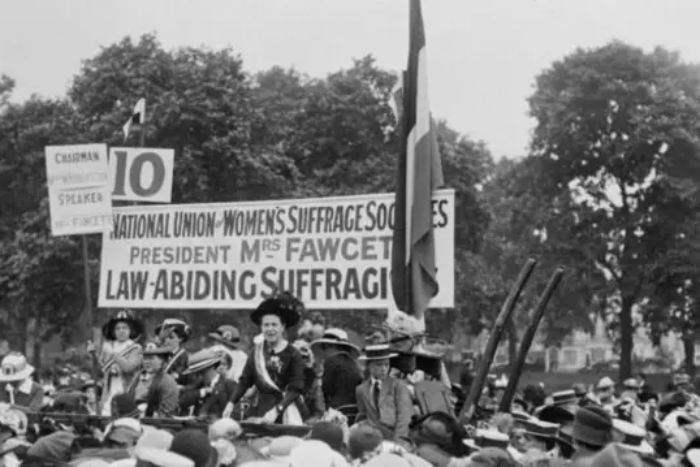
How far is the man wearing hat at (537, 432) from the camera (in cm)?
854.7
